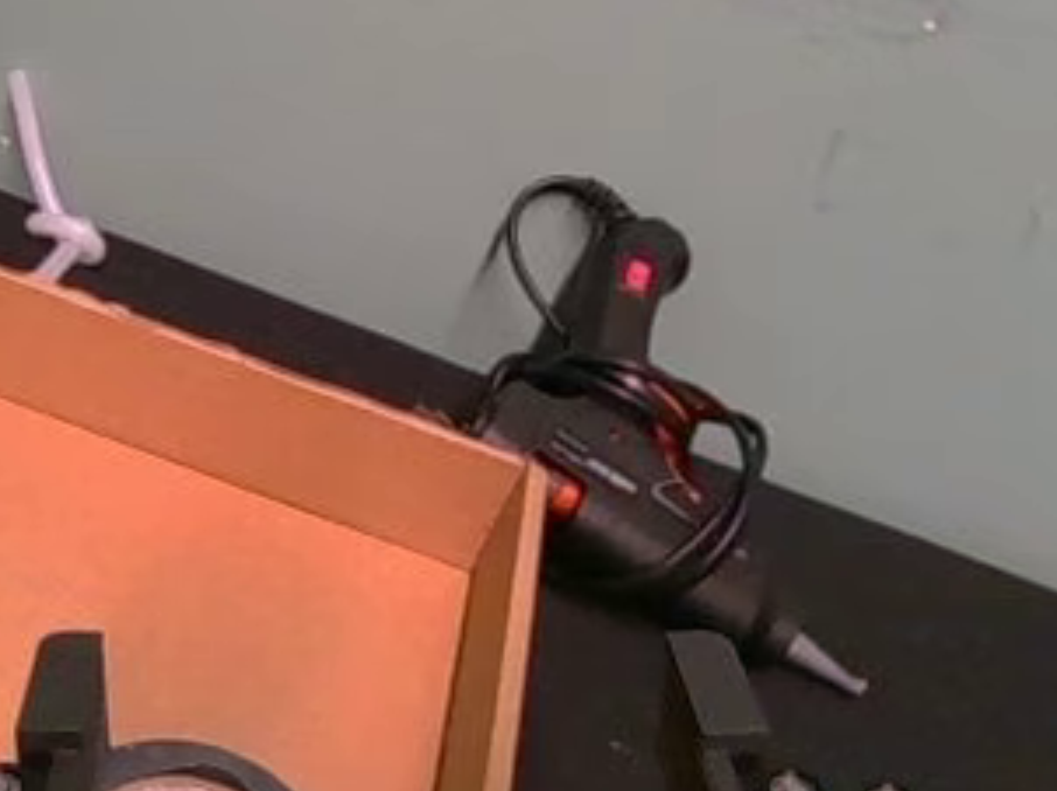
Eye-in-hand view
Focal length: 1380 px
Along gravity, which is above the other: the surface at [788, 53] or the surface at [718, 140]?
surface at [788, 53]

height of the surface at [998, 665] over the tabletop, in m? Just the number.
0.000

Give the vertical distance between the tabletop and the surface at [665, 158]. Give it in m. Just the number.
0.089

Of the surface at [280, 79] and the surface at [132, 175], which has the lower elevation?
surface at [132, 175]

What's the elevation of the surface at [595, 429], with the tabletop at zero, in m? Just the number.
0.040

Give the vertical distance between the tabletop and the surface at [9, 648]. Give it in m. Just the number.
0.000

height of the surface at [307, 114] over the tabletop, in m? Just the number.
0.062

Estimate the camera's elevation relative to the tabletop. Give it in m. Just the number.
0.243

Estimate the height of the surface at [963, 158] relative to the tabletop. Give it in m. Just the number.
0.119

